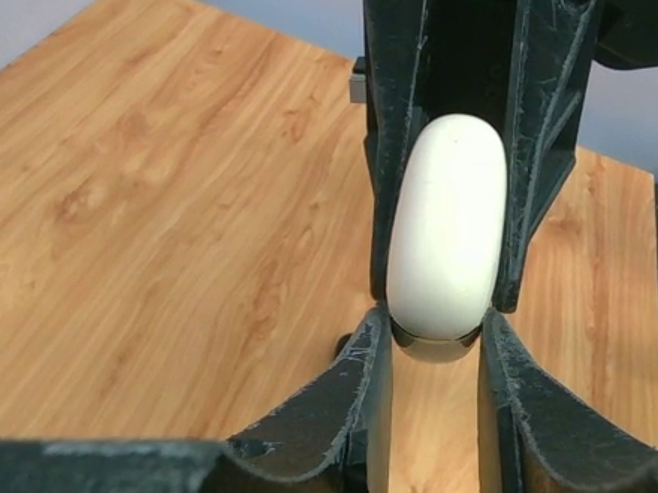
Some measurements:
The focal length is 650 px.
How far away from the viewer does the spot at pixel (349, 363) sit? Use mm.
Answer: roughly 109 millimetres
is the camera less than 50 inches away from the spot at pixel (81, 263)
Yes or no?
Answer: yes
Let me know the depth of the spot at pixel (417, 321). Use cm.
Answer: roughly 12.1 centimetres
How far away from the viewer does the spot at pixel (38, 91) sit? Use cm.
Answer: roughly 68.5 centimetres
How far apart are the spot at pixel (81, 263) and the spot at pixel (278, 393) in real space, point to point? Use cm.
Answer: roughly 19.4 centimetres
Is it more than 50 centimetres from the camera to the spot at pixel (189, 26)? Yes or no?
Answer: yes
